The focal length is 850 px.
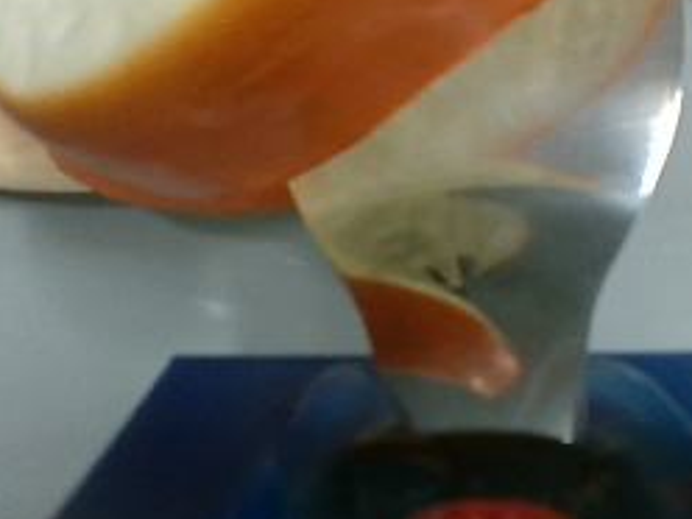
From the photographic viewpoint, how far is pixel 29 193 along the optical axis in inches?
5.82

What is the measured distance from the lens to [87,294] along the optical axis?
0.14 meters

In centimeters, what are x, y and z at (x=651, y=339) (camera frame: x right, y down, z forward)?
(4.8, 1.3, 13.3)

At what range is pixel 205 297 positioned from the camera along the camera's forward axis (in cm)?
13.9

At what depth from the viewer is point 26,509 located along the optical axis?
127 mm

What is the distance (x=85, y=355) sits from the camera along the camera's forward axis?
0.14 m

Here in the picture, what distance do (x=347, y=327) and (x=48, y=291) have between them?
4.8 cm

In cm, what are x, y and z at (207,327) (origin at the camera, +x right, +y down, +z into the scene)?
(-2.2, 1.1, 13.7)

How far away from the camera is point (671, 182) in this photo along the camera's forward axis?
144 mm

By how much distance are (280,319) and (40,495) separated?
4.3 cm

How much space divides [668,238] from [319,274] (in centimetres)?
5.8

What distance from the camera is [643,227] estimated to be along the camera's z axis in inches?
5.54

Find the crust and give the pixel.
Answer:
(308,76)

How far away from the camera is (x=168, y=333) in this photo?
0.14 meters
